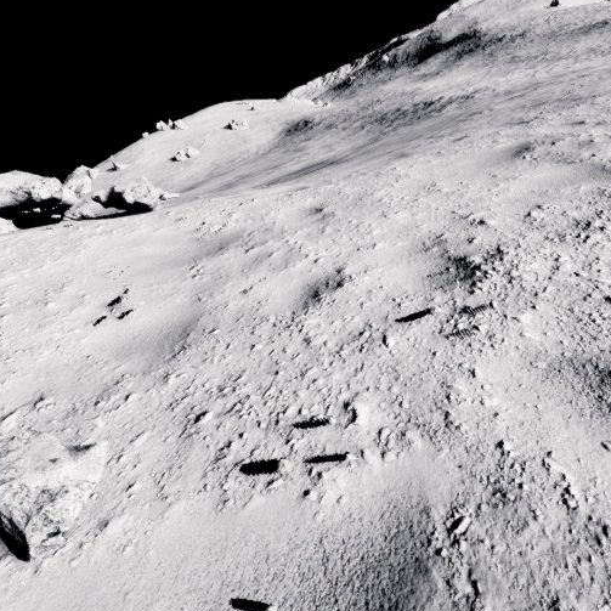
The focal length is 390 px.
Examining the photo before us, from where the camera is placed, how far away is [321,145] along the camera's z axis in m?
62.4

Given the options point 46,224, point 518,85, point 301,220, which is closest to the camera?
point 301,220

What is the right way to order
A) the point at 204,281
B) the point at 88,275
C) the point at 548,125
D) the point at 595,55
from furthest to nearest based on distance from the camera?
the point at 595,55, the point at 548,125, the point at 88,275, the point at 204,281

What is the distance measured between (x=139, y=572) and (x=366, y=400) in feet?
3.75

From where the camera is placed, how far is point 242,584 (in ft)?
4.17

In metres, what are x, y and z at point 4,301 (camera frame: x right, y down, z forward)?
(-2.85, -0.01, 3.97)

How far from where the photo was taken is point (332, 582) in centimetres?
118

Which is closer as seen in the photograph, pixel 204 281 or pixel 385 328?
pixel 385 328

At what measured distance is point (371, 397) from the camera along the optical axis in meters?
1.86

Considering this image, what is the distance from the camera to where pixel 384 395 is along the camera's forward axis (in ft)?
6.06

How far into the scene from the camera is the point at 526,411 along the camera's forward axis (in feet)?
4.96

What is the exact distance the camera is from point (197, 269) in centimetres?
420

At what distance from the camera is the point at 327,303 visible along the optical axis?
9.36 feet

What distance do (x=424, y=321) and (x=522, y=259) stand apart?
0.92 m

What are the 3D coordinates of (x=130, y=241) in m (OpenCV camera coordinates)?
(-2.07, -0.75, 4.94)

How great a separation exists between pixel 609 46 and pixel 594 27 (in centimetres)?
3429

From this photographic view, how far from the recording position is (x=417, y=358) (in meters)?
2.01

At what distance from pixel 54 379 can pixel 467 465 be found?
2.90m

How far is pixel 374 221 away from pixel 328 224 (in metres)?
0.60

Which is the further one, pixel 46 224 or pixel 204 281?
pixel 46 224

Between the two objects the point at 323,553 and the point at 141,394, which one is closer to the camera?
the point at 323,553

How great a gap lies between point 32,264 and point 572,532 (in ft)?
17.5

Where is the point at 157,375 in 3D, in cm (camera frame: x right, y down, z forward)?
(-98, 48, 266)
